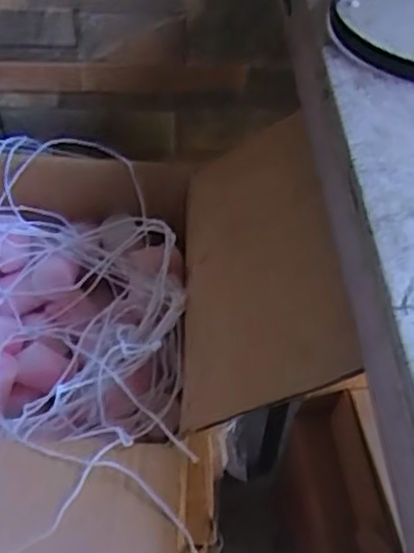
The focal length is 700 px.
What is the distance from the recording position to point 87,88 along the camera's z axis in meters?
0.66

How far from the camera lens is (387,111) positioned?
40.0 centimetres

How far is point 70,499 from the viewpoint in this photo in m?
0.39

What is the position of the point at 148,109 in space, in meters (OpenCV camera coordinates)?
(-0.056, -0.159, 0.687)

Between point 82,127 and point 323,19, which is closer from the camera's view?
point 323,19

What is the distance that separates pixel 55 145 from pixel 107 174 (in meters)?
0.05

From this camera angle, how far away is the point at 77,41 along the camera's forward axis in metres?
0.64

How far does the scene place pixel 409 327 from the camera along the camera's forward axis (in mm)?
304

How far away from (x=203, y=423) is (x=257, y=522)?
616 millimetres

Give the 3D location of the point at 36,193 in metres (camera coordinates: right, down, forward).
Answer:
(-0.151, -0.073, 0.634)

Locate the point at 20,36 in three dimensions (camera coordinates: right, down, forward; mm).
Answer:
(-163, -208, 637)

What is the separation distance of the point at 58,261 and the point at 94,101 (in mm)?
166

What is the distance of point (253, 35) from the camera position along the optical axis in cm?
60.6

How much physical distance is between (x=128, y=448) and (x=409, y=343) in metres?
0.20

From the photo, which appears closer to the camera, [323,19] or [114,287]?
[323,19]

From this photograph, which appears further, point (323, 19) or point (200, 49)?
point (200, 49)

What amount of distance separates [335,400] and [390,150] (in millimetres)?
495

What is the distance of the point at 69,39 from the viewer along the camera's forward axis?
634 mm

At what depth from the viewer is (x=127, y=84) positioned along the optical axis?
25.85 inches

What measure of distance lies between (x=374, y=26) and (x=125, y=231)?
0.849ft

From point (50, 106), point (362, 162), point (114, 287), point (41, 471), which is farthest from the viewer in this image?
point (50, 106)

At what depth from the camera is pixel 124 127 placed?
706 millimetres

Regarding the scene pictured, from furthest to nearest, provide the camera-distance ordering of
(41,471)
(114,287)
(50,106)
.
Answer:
1. (50,106)
2. (114,287)
3. (41,471)
